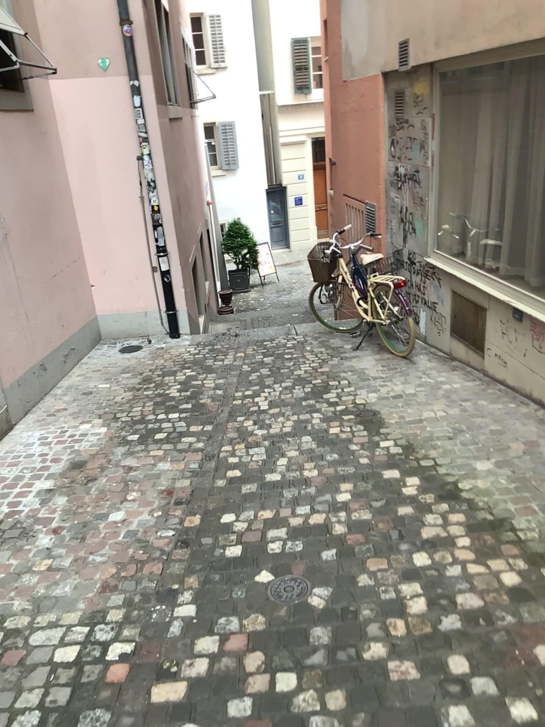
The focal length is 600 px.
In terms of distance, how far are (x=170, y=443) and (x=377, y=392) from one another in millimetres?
1651

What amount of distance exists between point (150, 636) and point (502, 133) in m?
4.16

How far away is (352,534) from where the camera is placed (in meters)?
2.86

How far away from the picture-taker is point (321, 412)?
176 inches

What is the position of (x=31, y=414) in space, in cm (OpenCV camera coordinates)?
(-199, 49, 499)

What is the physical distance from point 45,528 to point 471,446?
247 cm

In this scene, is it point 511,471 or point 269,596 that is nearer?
point 269,596

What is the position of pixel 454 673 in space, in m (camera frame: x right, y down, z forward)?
(0.60, 1.05, 1.99)

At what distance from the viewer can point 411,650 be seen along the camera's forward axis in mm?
2104

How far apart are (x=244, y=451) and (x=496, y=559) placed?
182 centimetres

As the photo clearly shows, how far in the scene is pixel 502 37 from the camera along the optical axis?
12.7 feet

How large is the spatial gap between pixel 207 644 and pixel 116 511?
125 cm

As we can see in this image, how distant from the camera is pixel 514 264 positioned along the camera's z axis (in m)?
4.54

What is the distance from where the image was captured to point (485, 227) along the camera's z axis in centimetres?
486

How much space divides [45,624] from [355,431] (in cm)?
226

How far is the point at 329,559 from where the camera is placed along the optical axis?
2.69 m

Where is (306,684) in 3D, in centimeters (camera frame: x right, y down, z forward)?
(12, 110, 202)

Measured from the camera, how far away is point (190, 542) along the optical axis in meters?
2.96

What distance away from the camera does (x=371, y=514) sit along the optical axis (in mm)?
3018

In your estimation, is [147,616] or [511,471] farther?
[511,471]
